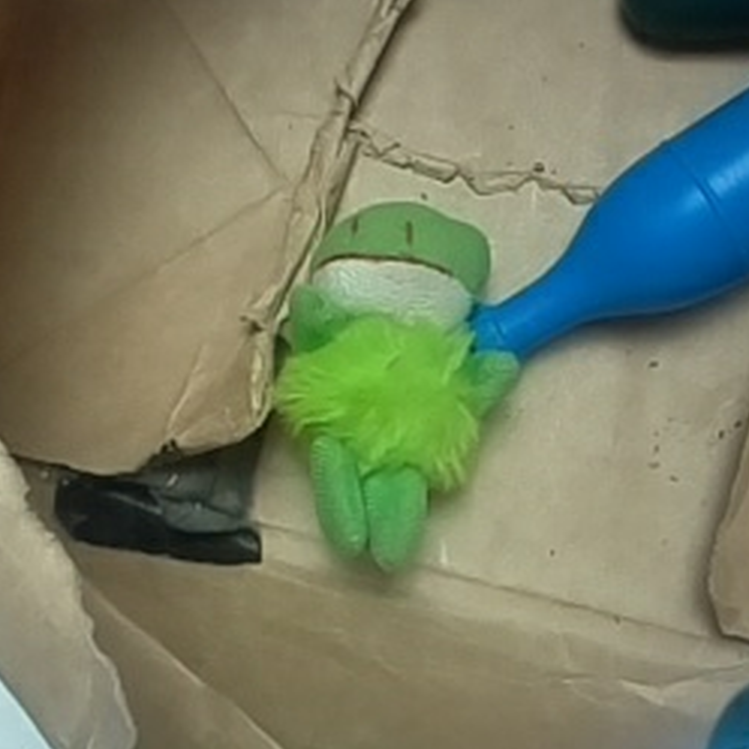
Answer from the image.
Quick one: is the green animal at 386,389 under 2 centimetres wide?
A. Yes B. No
B
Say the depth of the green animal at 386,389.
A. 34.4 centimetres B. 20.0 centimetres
B
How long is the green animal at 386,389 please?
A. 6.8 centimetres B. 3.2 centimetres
A
